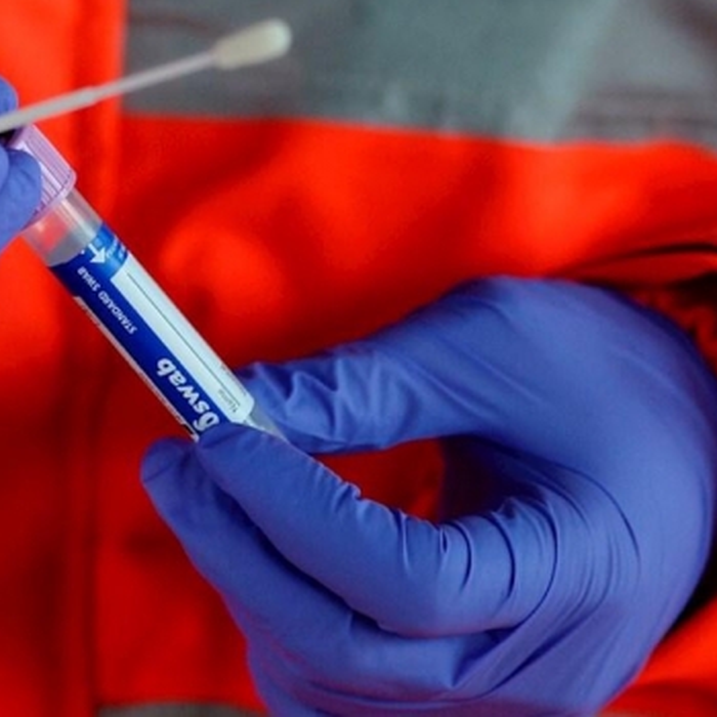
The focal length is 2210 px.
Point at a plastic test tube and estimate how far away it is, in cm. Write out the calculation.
Pixel: (132, 302)
Opposite edges: (9, 142), (271, 433)
Apparent size = sqrt((271 - 9)^2 + (433 - 142)^2) = 392 px
Physical size ≈ 8.2 cm
Depth = focal length * physical size / apparent size = 2210 * 8.2 / 392 = 46.2 cm
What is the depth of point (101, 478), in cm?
53.5
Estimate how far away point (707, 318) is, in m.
0.524
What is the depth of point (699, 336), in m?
0.525
